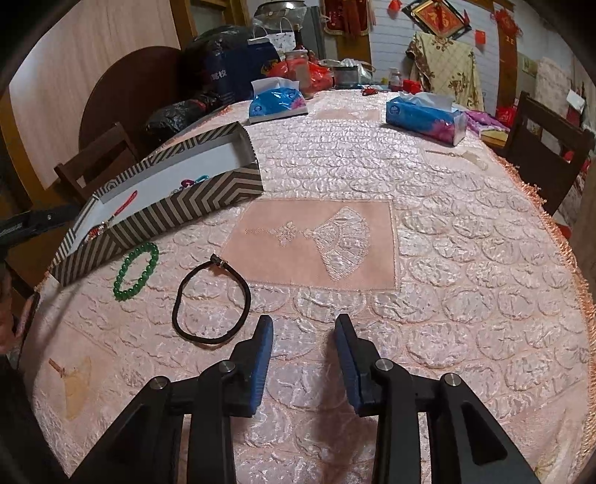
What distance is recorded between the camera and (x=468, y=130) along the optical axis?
33.1 centimetres

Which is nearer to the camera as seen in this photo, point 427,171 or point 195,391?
point 195,391

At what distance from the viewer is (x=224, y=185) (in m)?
0.20

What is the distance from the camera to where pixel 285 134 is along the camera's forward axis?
349mm

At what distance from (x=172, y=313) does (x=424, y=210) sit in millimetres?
224

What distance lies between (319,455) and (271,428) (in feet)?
0.09

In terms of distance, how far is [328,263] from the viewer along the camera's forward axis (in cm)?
15.8

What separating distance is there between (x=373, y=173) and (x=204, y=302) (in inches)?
8.30

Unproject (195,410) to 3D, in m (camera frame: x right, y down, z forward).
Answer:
(-0.032, 0.045, 0.054)

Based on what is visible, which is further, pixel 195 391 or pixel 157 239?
pixel 157 239

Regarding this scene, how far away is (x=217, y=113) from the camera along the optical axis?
64.6 centimetres

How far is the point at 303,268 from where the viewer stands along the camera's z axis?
158mm

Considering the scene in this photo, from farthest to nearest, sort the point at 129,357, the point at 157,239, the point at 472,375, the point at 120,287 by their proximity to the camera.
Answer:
1. the point at 157,239
2. the point at 120,287
3. the point at 129,357
4. the point at 472,375

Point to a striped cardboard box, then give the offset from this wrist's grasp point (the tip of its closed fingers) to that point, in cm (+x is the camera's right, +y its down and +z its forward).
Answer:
(193, 203), offset (-10.7, -9.7, 7.6)

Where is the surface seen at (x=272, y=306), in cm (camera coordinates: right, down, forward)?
(-1.7, 2.6, 14.1)

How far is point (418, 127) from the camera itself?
11.74 inches

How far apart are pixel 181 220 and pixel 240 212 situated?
0.07 metres

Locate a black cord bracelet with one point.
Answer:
(210,302)

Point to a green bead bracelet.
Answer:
[136,271]

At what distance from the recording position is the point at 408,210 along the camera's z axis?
183mm
